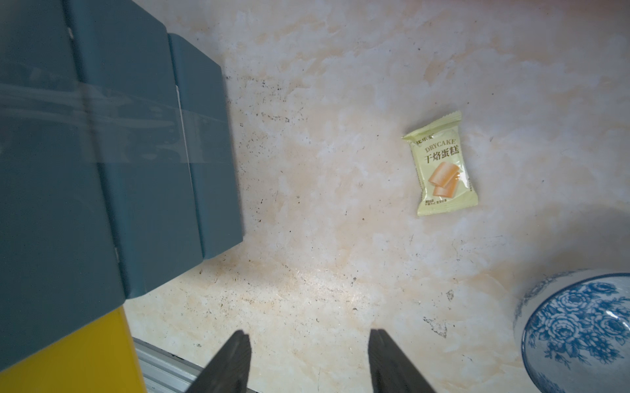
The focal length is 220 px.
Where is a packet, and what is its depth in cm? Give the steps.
Position in the image: (449, 194)
Endpoints: (431, 123), (448, 211)
Size in pixels = √((448 - 431)² + (211 - 123)²) = 90 px
Actual size ≈ 8.3 cm
Depth = focal length · actual size / size in pixels = 220 · 8.3 / 90 = 20.3 cm
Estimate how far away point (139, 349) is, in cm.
38.9
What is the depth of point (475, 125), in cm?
21.1
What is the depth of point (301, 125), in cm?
25.6
